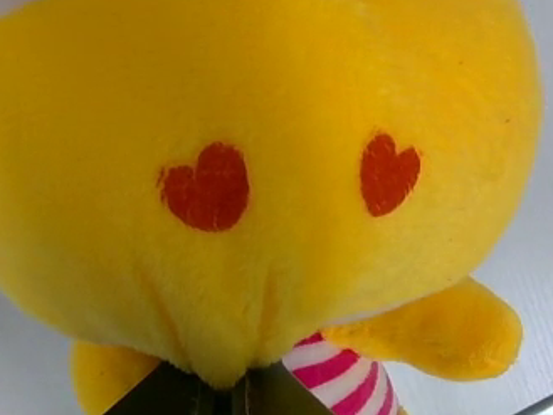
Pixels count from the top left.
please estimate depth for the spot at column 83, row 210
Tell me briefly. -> About 3.5in.
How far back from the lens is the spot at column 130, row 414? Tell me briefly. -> 3.4in or so.
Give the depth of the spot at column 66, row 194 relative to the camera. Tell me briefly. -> About 3.4in.
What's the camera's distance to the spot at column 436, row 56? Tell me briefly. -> Roughly 3.8in from the viewpoint.
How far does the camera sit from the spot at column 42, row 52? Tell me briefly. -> About 3.3in.
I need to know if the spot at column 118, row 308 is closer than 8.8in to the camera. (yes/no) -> Yes
